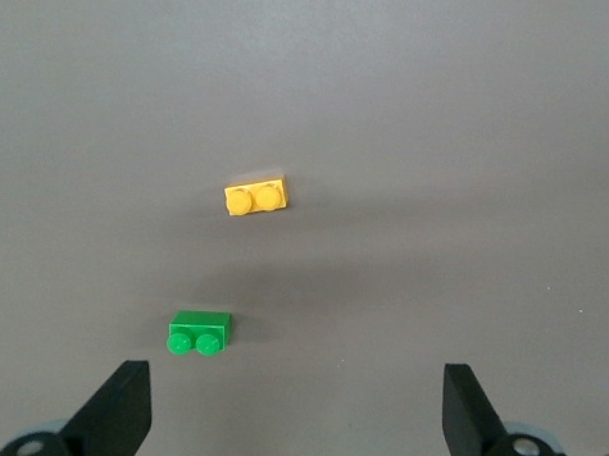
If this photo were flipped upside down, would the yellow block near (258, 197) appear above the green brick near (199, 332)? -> No.
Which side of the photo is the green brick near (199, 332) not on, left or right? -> Right.
